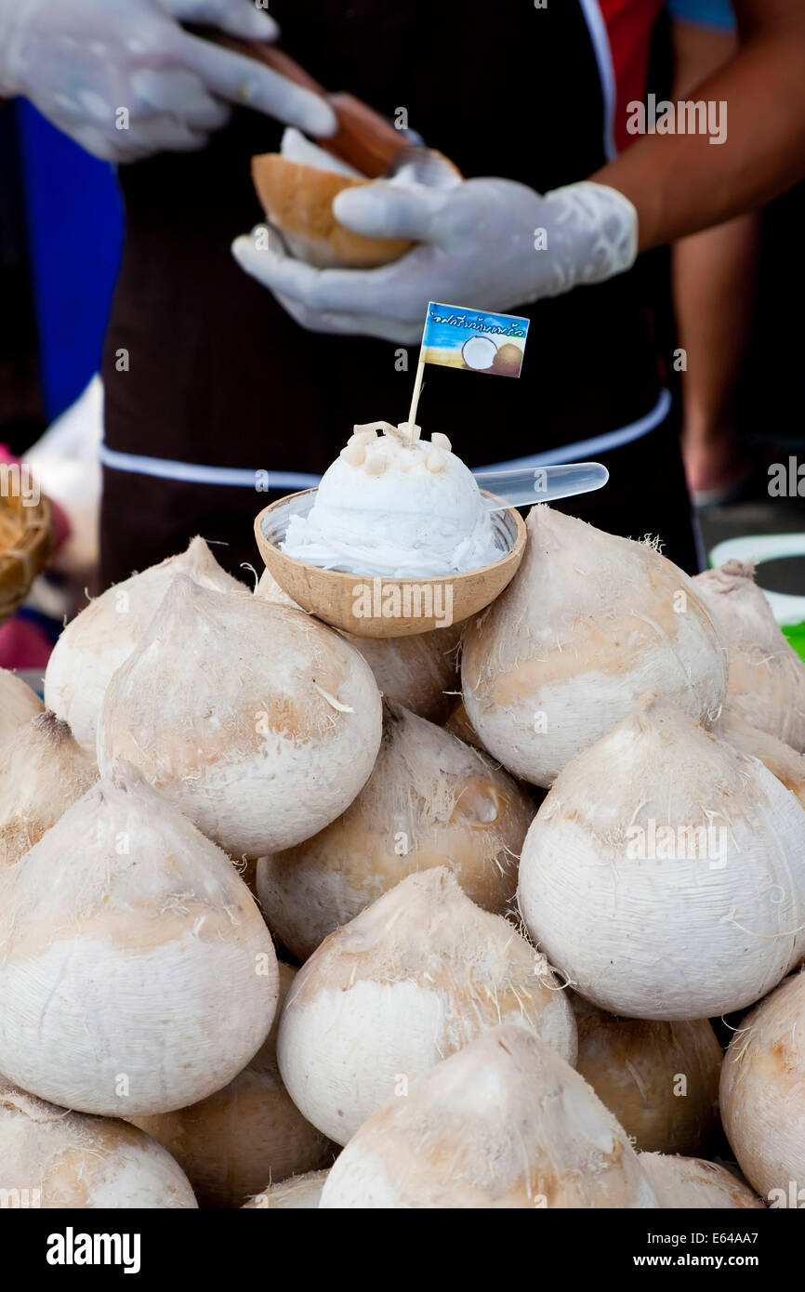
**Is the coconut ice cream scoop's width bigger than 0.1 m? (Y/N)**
N

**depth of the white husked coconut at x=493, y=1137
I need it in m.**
0.611

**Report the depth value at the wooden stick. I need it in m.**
0.747

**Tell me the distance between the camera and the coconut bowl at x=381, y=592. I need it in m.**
0.731

